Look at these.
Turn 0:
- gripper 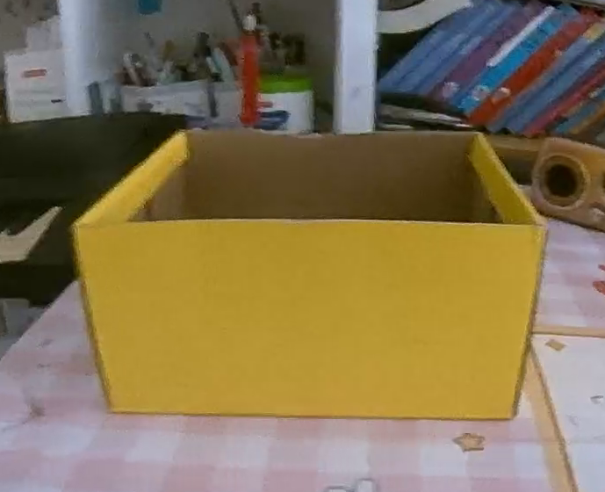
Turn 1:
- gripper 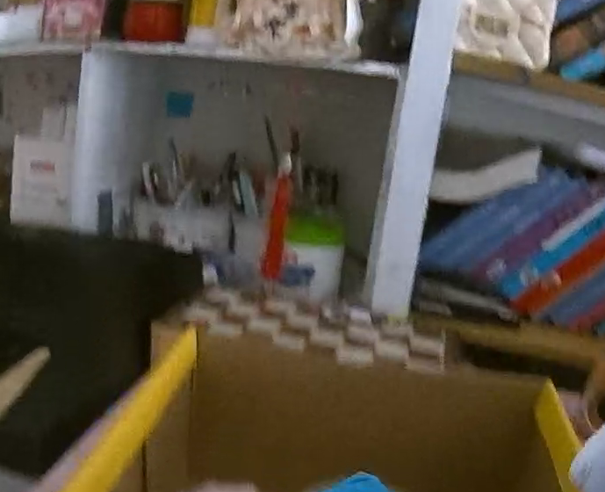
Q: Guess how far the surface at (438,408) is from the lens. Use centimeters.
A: ~39.7 cm
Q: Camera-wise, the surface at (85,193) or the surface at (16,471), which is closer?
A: the surface at (16,471)
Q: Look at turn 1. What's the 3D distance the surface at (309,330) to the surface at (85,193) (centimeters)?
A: ~39.6 cm
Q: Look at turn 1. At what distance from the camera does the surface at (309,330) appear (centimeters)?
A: ~61.9 cm
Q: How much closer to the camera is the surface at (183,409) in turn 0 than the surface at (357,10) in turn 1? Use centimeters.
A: 28.8 cm
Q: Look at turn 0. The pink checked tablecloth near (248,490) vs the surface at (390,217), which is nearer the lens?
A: the pink checked tablecloth near (248,490)
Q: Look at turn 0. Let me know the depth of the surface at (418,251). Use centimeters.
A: ~31.0 cm
